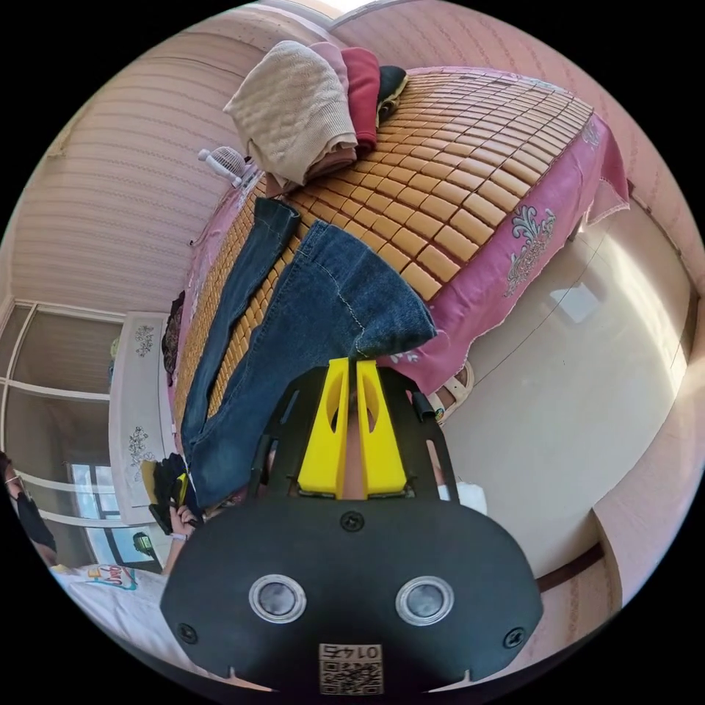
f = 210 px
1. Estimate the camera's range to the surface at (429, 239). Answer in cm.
14 centimeters
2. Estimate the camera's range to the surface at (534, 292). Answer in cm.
40 centimeters
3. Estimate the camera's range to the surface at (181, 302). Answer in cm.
103 centimeters
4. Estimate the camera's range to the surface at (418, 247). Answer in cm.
15 centimeters
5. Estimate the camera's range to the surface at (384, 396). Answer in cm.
9 centimeters
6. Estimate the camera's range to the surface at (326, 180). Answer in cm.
23 centimeters
